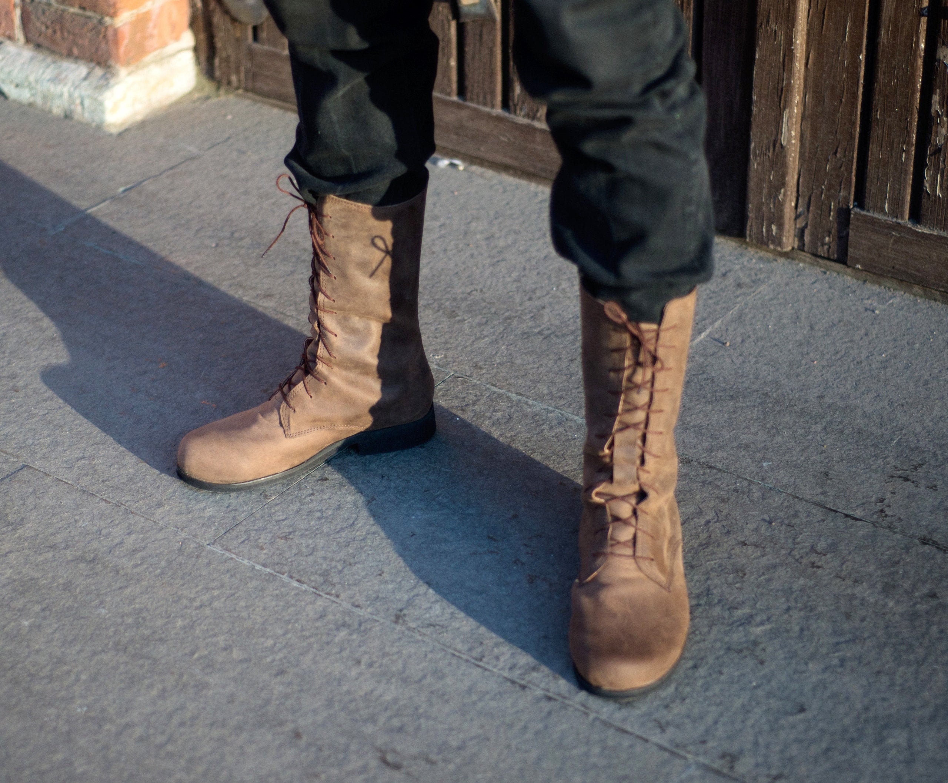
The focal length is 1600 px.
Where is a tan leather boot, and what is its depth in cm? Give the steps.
Pixel: (630, 501)
Endpoints: (621, 308), (624, 698)
Apparent size = sqrt((624 - 621)^2 + (698 - 308)^2) = 390 px
True size ≈ 36.3 cm
Distance from the camera = focal length * true size / apparent size = 1600 * 36.3 / 390 = 148.9 cm
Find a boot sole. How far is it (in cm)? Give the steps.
Pixel: (331, 450)
Endpoints: (183, 481), (433, 425)
Apparent size = sqrt((433 - 183)^2 + (481 - 425)^2) = 256 px
True size ≈ 27.7 cm
Distance from the camera = focal length * true size / apparent size = 1600 * 27.7 / 256 = 173.1 cm
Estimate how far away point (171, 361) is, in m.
1.88
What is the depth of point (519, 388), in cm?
183.7
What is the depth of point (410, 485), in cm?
169.3
